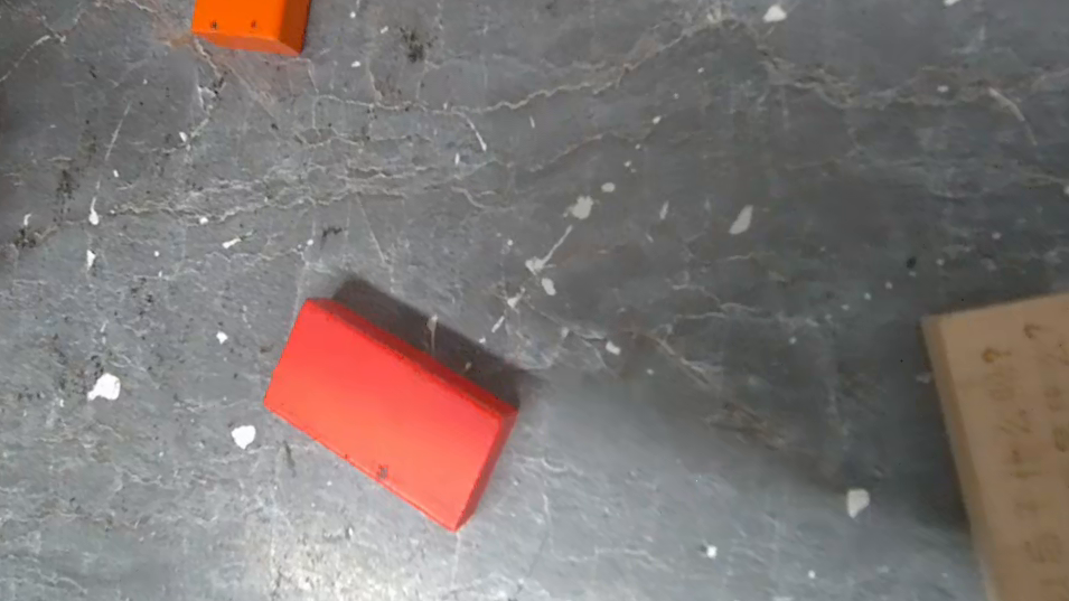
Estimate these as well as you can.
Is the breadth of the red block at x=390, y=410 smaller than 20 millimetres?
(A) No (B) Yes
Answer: A
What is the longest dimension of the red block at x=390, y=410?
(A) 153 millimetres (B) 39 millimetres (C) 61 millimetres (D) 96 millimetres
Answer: C
